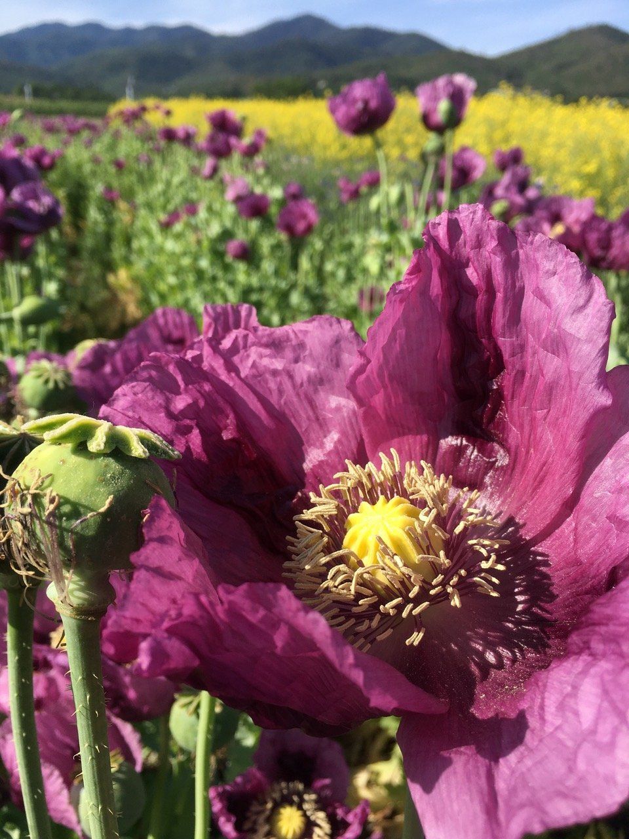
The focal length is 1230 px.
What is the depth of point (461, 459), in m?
0.382
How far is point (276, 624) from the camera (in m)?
0.281
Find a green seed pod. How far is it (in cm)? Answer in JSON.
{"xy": [84, 501], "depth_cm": 26.9}
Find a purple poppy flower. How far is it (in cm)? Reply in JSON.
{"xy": [128, 355], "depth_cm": 47.9}
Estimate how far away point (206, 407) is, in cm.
35.5
